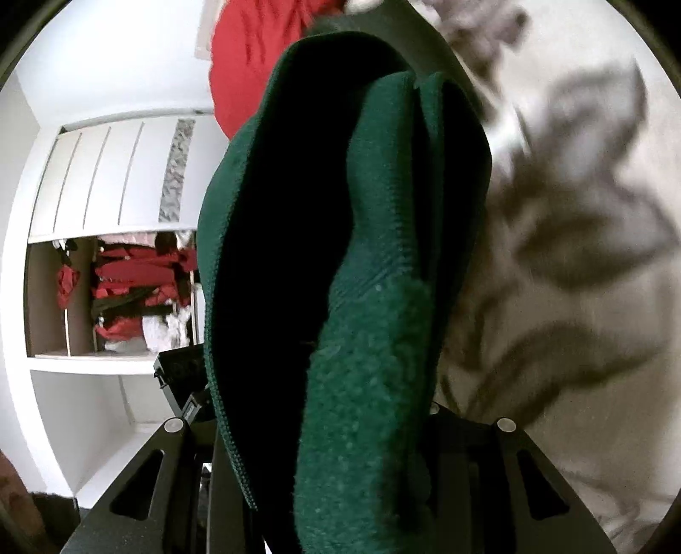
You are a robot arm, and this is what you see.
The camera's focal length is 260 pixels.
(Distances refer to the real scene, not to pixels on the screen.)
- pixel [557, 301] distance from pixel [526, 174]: 3.4 inches
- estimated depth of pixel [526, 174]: 5.2 inches
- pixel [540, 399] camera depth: 4.7 inches
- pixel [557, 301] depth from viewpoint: 4.6 inches
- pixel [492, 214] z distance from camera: 6.4 inches
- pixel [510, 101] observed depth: 5.0 inches
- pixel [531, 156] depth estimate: 4.9 inches
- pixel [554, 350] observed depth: 4.5 inches
